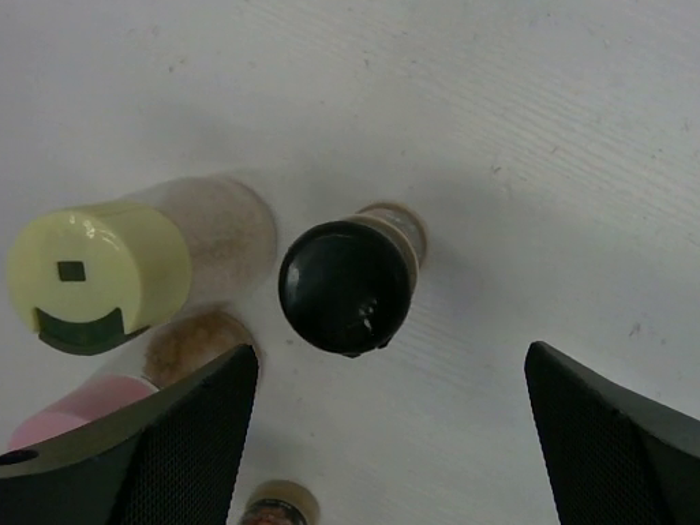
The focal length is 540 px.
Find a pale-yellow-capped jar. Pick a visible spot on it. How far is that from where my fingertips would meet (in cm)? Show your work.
Where the fingertips would meet: at (392, 341), depth: about 14.9 cm
Pale-yellow-capped jar: at (103, 272), depth: about 16.1 cm
Ahead = object depth - fingertip depth = 16.1 - 14.9 = 1.2 cm
Right of the fingertips: about -8.7 cm
Down from the fingertips: about -1.9 cm
Straight-line distance = sqrt(ahead^2 + right^2 + down^2) = sqrt(1.2^2 + (-8.7)^2 + (-1.9)^2) = 9.0 cm
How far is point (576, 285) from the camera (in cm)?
25.1
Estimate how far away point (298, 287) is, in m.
0.16
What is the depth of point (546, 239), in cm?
24.8
